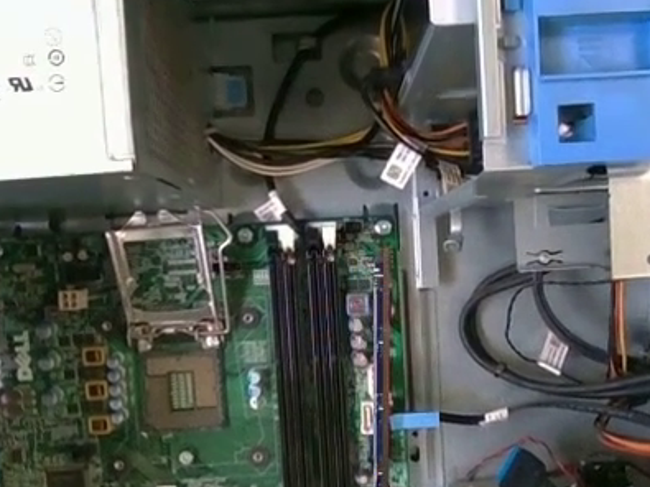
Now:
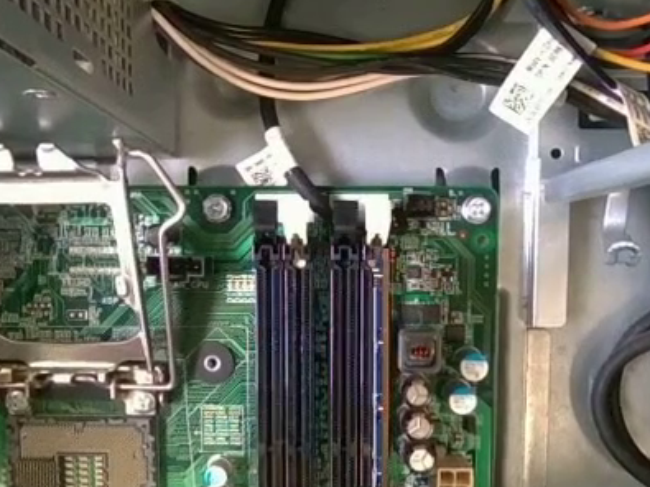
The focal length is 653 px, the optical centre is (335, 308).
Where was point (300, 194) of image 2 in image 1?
[289, 225]
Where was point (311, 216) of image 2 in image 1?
[295, 236]
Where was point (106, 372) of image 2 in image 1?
[192, 326]
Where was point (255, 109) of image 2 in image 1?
[262, 179]
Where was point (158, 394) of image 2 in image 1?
[220, 336]
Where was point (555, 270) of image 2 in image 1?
[430, 256]
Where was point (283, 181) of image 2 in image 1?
[280, 218]
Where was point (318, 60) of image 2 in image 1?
[294, 154]
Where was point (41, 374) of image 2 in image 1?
[158, 329]
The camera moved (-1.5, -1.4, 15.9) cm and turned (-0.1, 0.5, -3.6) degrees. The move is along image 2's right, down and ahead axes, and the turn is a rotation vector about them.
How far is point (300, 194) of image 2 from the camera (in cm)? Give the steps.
In image 1: (289, 225)
Lens distortion: small
With the camera's turn undone = (289, 225) rotated by (0.1, -0.5, 3.6) degrees = (289, 221)
Shift in y = 221 - 194 = 27 px
Pixels from centre = 221 - 308 = -87 px
Depth = (focal length · move down - pixels from centre · move ahead) / shift = (653 · (-1.4) - (-87) · 15.9) / 27 = (-914.2 - (-1383.3)) / 27 = 469.1 / 27 = 17.4 cm
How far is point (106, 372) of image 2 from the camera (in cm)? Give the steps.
In image 1: (192, 326)
Lens distortion: small
With the camera's turn undone = (192, 326) rotated by (0.1, -0.5, 3.6) degrees = (185, 316)
Shift in x = 185 - 106 = 79 px
Pixels from centre = 185 - 335 = -150 px
Depth = (focal length · move right - pixels from centre · move ahead) / shift = (653 · (-1.5) - (-150) · 15.9) / 79 = (-979.5 - (-2385)) / 79 = 1405.5 / 79 = 17.8 cm
